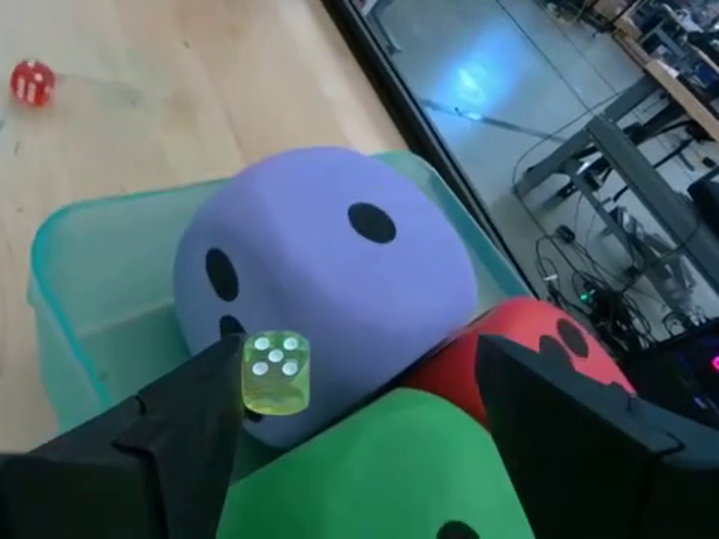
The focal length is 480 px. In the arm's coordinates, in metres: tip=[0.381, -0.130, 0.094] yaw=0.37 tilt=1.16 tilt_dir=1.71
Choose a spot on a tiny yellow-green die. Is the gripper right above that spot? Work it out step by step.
Tiny yellow-green die: at (276, 372)
Spot straight below the gripper: (215, 483)
Error right in the image ≈ -0.016 m (measured parallel to the ground, though from here the point appears right of the landing spot)
Error up in the image ≈ -0.006 m (measured parallel to the ground, though from here the point appears above the landing spot)
Image right, in the arm's axes = (cos(yaw), sin(yaw)) = (cos(0.37), sin(0.37)) = (0.932, 0.362)
Image up, in the arm's axes = (-sin(yaw), cos(yaw)) = (-0.362, 0.932)
Move = error right · image right + error up · image up = -0.016 · (0.932, 0.362) + (-0.006) · (-0.362, 0.932) = (-0.013, -0.011) m
Goal = tip + move = (0.381, -0.130) + (-0.013, -0.011) = (0.368, -0.141) m
Distance to move = √((-0.013)² + (-0.011)²) = 0.017 m
Lined up (within 0.02 m)? 0.017 < 0.02, so yes
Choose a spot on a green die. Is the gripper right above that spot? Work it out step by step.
Green die: at (355, 472)
Spot straight below the gripper: (215, 483)
Error right in the image ≈ 0.011 m
Error up in the image ≈ -0.018 m (measured parallel to the ground, though from here the point appears above the landing spot)
Image right, in the arm's axes = (cos(yaw), sin(yaw)) = (cos(0.37), sin(0.37)) = (0.932, 0.362)
Image up, in the arm's axes = (-sin(yaw), cos(yaw)) = (-0.362, 0.932)
Move = error right · image right + error up · image up = 0.011 · (0.932, 0.362) + (-0.018) · (-0.362, 0.932) = (0.017, -0.013) m
Goal = tip + move = (0.381, -0.130) + (0.017, -0.013) = (0.398, -0.143) m
Distance to move = √(0.017² + (-0.013)²) = 0.021 m
Lined up (within 0.02 m)? 0.021 ≥ 0.02, so no
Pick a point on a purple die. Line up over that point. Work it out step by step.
Purple die: at (312, 270)
Spot straight below the gripper: (215, 483)
Error right in the image ≈ -0.007 m (measured parallel to the ground, though from here the point appears right of the landing spot)
Error up in the image ≈ 0.029 m
Image right, in the arm's axes = (cos(yaw), sin(yaw)) = (cos(0.37), sin(0.37)) = (0.932, 0.362)
Image up, in the arm's axes = (-sin(yaw), cos(yaw)) = (-0.362, 0.932)
Move = error right · image right + error up · image up = -0.007 · (0.932, 0.362) + 0.029 · (-0.362, 0.932) = (-0.017, 0.024) m
Goal = tip + move = (0.381, -0.130) + (-0.017, 0.024) = (0.364, -0.106) m
Distance to move = √((-0.017)² + 0.024²) = 0.029 m
Lined up already (within 0.02 m)? 0.029 ≥ 0.02, so no
